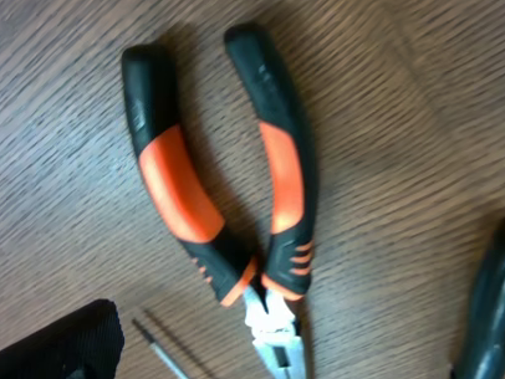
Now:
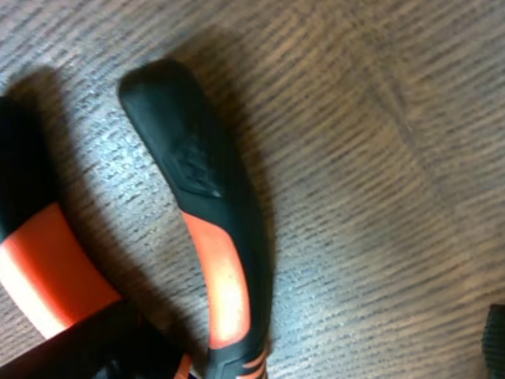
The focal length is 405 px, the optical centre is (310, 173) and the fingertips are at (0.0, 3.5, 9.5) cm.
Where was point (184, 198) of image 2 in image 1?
[262, 110]
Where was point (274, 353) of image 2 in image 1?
[317, 257]
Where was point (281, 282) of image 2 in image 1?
[324, 195]
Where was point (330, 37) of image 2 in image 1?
[360, 7]
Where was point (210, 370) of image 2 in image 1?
[272, 255]
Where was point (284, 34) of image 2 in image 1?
[329, 5]
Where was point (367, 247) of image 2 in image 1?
[387, 165]
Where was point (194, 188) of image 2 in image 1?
[268, 104]
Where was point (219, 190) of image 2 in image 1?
[284, 107]
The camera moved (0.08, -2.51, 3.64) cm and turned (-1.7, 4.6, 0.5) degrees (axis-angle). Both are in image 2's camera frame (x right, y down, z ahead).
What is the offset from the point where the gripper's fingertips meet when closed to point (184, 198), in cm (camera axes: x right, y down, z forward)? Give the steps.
Same point in image 1: (262, 110)
Lens distortion: small
Corrected for the turn = (262, 110) rotated by (1.7, -4.6, -0.5) degrees = (228, 97)
Disparity in y = 97 - 198 = -101 px
Pixels from centre = 97 - 173 = -76 px
Depth = (focal length × move down - pixels from centre × move ahead) / disparity = (405 × (-2.51) - (-76) × 3.64) / (-101) = (-1016.55 - (-276.64)) / (-101) = -739.91 / (-101) = 7.3 cm
Right of the camera = (x - centre x) × depth / focal length = (184 - 310) × 7.3 / 405 = -2.3 cm
Down from the camera = (y - centre y) × depth / focal length = (198 - 173) × 7.3 / 405 = 0.5 cm
From the fingertips = (right, down, depth) - fingertips = (-2.3, 0.5, 7.3) - (0.0, 3.5, 9.5) = (-2.3, -3.0, -2.2) cm
Between the fingers? no
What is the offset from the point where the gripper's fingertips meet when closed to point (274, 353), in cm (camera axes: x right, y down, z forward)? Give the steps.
Same point in image 1: (317, 257)
Lens distortion: small
Corrected for the turn = (317, 257) rotated by (1.7, -4.6, -0.5) degrees = (285, 245)
Disparity in y = 245 - 353 = -108 px
Pixels from centre = 245 - 173 = 72 px
Depth = (focal length × move down - pixels from centre × move ahead) / disparity = (405 × (-2.51) - 72 × 3.64) / (-108) = (-1016.55 - 262.08) / (-108) = -1278.63 / (-108) = 11.8 cm
Right of the camera = (x - centre x) × depth / focal length = (274 - 310) × 11.8 / 405 = -1.0 cm
Down from the camera = (y - centre y) × depth / focal length = (353 - 173) × 11.8 / 405 = 5.2 cm
From the fingertips = (right, down, depth) - fingertips = (-1.0, 5.2, 11.8) - (0.0, 3.5, 9.5) = (-1.0, 1.7, 2.3) cm
Between the fingers? no
